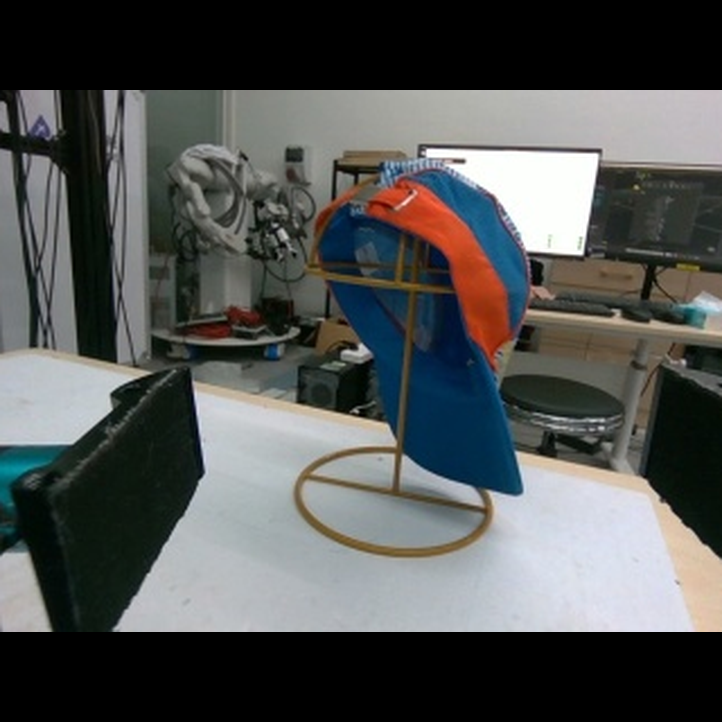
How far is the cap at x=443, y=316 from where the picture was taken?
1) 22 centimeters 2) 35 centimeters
2
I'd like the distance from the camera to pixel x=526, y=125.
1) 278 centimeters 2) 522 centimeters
1
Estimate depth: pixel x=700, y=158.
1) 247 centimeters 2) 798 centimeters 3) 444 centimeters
1
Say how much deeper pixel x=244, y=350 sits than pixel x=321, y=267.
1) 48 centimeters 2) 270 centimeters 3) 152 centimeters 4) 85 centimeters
2
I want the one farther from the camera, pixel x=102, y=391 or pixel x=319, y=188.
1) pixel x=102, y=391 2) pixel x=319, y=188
2
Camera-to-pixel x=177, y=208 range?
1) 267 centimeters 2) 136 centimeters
1
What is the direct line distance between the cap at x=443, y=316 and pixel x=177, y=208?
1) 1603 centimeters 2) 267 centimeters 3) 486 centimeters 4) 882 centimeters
2
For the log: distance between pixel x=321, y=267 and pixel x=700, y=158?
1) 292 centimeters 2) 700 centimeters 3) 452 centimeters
1
